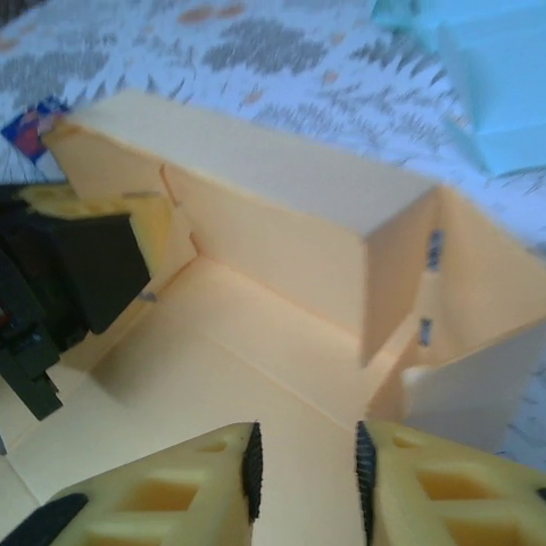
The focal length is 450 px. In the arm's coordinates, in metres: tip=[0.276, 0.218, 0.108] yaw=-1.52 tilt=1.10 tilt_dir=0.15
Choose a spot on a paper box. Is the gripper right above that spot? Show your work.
Paper box: pixel (336, 262)
Going straight down, the gripper lands at: (359, 515)
Gap right in the image ≈ 0.003 m
Gap up in the image ≈ 0.086 m
Image right, in the arm's axes = (cos(yaw), sin(yaw)) = (cos(-1.52), sin(-1.52)) = (0.051, -0.999)
Image up, in the arm's axes = (-sin(yaw), cos(yaw)) = (0.999, 0.051)
Move = gap right × image right + gap up × image up = 0.003 × (0.051, -0.999) + 0.086 × (0.999, 0.051) = (0.086, 0.001) m
New position = tip + move = (0.276, 0.218) + (0.086, 0.001) = (0.362, 0.219) m
Distance to move = √(0.086² + 0.001²) = 0.086 m
Lined up (within 0.02 m)? 0.086 ≥ 0.02, so no
